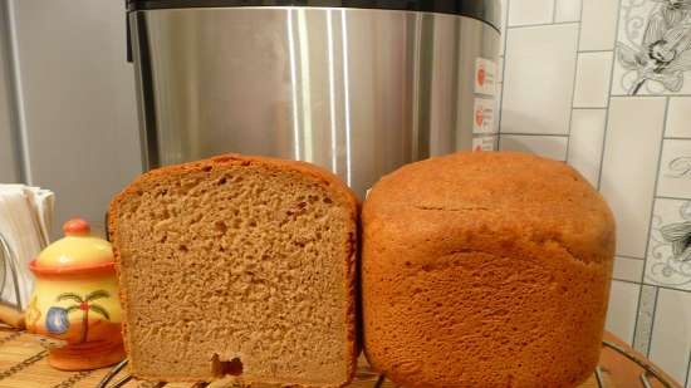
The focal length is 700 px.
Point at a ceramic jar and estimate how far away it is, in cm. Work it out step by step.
Pixel: (77, 300)
Opposite edges: (70, 220), (83, 369)
Size in pixels = √((83 − 70)² + (369 − 220)²) = 150 px
Physical size ≈ 10.2 cm
Distance from the camera = focal length × physical size / size in pixels = 700 × 10.2 / 150 = 47.6 cm
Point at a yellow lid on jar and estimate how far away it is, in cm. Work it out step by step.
Pixel: (76, 250)
Opposite edges: (33, 263), (109, 242)
Size in pixels = √((109 − 33)² + (263 − 242)²) = 79 px
Physical size ≈ 5.4 cm
Distance from the camera = focal length × physical size / size in pixels = 700 × 5.4 / 79 = 47.8 cm
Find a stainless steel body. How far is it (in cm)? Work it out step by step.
Pixel: (309, 84)
Opposite edges: (138, 82), (490, 94)
Size in pixels = √((490 − 138)² + (94 − 82)²) = 352 px
Physical size ≈ 24.7 cm
Distance from the camera = focal length × physical size / size in pixels = 700 × 24.7 / 352 = 49.1 cm
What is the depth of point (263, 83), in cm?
48.2
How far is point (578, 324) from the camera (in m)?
0.40
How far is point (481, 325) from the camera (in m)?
0.41
